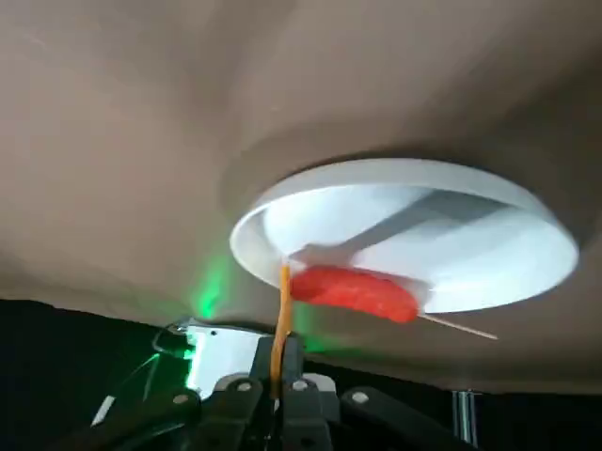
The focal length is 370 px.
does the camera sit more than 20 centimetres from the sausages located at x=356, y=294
yes

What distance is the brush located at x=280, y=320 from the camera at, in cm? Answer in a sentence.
Its depth is about 16.5 centimetres.

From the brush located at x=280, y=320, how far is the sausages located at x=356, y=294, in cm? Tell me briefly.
Looks like 9.9 centimetres.

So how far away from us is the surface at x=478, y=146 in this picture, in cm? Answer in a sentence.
The camera is 13.9 centimetres from the surface at x=478, y=146.

